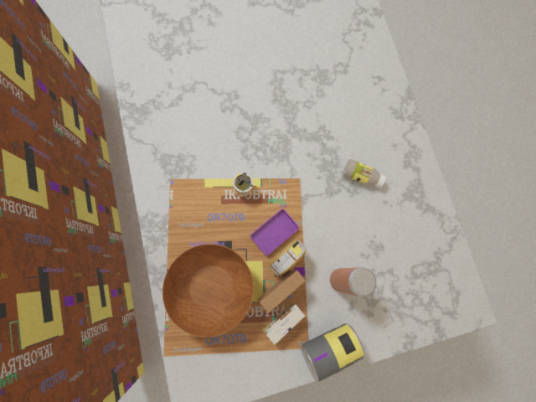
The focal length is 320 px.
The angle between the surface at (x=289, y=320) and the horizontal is 0°.
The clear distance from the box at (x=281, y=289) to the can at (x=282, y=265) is 10 mm.
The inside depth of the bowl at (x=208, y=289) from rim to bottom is 69 mm.
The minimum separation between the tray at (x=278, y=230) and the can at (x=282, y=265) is 11 mm.
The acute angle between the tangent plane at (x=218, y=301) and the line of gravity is 90°.
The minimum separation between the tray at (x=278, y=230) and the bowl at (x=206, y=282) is 58 mm.
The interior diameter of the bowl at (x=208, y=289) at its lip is 171 mm.
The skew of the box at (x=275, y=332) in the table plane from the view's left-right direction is 40°.
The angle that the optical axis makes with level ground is 76°.
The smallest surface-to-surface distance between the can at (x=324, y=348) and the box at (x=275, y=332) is 37 mm.
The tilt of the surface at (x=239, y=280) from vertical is 49°.
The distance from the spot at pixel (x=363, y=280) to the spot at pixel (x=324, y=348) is 157 mm.
